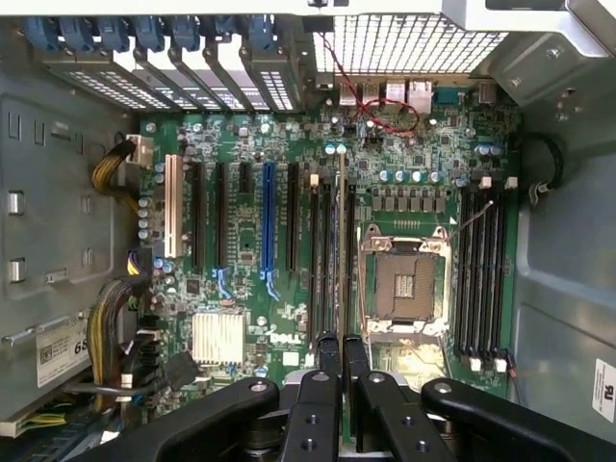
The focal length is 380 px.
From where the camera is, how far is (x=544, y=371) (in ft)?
0.882

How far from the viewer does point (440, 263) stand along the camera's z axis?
12.48 inches

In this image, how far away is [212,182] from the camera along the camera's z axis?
32.5 cm

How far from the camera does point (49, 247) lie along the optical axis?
0.782ft

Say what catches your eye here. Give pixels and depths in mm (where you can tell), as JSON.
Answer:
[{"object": "empty socket", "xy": [405, 285], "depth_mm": 319}, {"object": "ram", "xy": [340, 240]}]

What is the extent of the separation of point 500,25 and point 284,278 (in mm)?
231

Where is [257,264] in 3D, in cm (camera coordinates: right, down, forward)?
(-4.3, 2.5, 32.8)

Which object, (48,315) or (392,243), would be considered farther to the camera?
(392,243)

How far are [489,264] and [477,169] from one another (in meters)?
0.079

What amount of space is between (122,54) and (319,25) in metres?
0.116

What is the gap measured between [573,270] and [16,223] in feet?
1.112

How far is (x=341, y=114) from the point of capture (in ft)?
1.034

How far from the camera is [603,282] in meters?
0.212

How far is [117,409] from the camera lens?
0.292 metres

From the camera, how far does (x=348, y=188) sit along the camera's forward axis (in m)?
0.314

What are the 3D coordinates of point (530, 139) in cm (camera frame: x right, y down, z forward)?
(17.3, -7.5, 29.1)

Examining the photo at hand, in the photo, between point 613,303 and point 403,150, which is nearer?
point 613,303

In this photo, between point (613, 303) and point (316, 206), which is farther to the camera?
point (316, 206)
